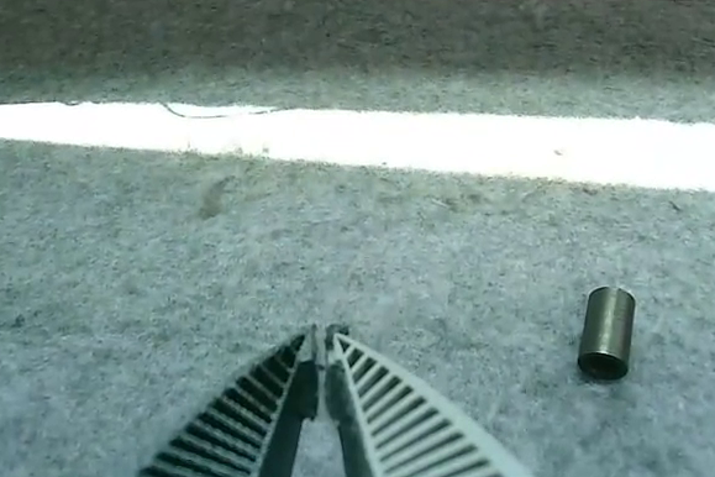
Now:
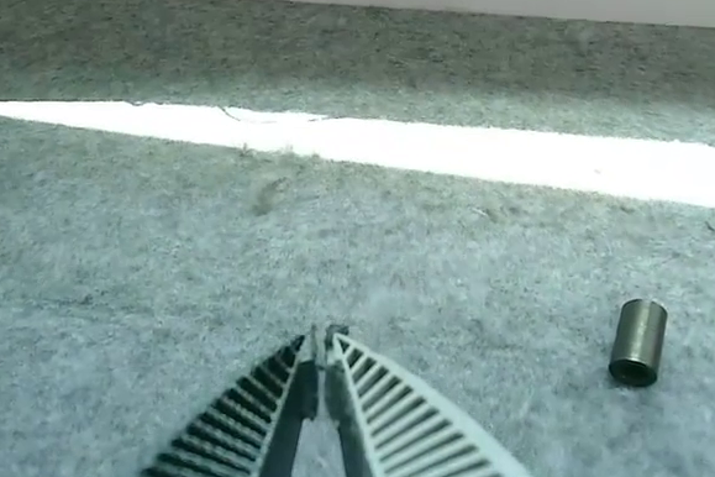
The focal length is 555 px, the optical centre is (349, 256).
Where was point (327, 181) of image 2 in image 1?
[278, 177]
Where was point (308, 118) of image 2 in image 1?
[256, 110]
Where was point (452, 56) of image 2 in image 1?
[405, 37]
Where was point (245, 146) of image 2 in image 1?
[189, 144]
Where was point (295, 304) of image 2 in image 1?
[247, 313]
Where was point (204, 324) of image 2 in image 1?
[148, 341]
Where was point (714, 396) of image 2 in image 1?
[687, 384]
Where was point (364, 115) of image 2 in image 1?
[316, 104]
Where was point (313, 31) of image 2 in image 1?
[259, 17]
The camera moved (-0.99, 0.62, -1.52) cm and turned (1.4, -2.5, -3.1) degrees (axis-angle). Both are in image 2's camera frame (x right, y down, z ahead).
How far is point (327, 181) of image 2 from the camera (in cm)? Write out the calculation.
Same point in image 1: (278, 177)
Lens distortion: small
Corrected for the turn = (278, 177) rotated by (-1.4, 2.5, 3.1) degrees = (307, 188)
Parallax in x = 307 - 327 = -20 px
Pixels from centre = 307 - 349 = -42 px
Depth = (focal length * move right - pixels from centre * move ahead) / parallax = (555 * (-0.99) - (-42) * (-1.52)) / (-20) = (-549.45 - 63.84) / (-20) = -613.29 / (-20) = 30.7 cm
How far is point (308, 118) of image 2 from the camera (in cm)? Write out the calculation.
Same point in image 1: (256, 110)
Lens distortion: small
Corrected for the turn = (256, 110) rotated by (-1.4, 2.5, 3.1) degrees = (289, 121)
Parallax in x = 289 - 308 = -19 px
Pixels from centre = 289 - 349 = -60 px
Depth = (focal length * move right - pixels from centre * move ahead) / parallax = (555 * (-0.99) - (-60) * (-1.52)) / (-19) = (-549.45 - 91.2) / (-19) = -640.65 / (-19) = 33.7 cm
